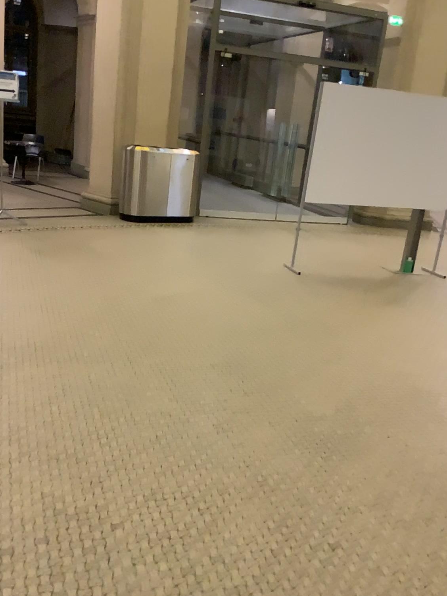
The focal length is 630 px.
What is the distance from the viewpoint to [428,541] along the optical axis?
2.44 m

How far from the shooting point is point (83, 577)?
79.6 inches

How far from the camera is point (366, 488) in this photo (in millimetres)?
2775

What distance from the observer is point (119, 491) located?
8.28ft

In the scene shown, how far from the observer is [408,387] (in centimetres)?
399

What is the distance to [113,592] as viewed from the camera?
1.98 metres

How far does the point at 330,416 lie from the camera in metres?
3.45

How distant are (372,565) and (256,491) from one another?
571 mm

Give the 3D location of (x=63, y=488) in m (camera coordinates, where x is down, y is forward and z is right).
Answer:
(0.76, 2.49, -0.64)

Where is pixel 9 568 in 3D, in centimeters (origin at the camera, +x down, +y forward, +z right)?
(89, 202, -70)

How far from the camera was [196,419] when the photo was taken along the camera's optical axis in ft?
10.5

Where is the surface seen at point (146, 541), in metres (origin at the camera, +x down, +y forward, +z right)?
(0.88, 2.24, -0.28)

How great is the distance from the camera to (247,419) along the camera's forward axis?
328 cm

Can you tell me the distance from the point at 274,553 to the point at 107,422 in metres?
1.14
